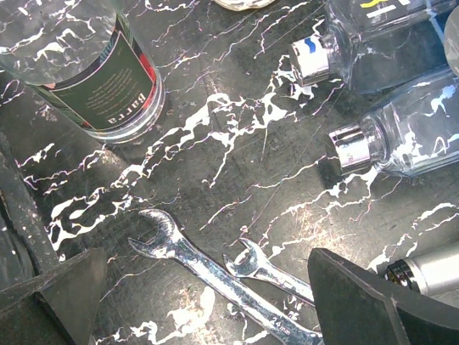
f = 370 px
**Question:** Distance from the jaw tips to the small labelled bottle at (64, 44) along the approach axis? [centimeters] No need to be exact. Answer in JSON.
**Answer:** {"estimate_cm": 15}

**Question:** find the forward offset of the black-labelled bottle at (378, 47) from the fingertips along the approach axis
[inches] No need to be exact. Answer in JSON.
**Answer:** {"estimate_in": 6}

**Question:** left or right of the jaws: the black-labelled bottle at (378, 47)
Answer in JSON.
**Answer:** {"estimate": "right"}

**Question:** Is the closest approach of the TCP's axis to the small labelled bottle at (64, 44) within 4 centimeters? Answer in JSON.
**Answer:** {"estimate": false}

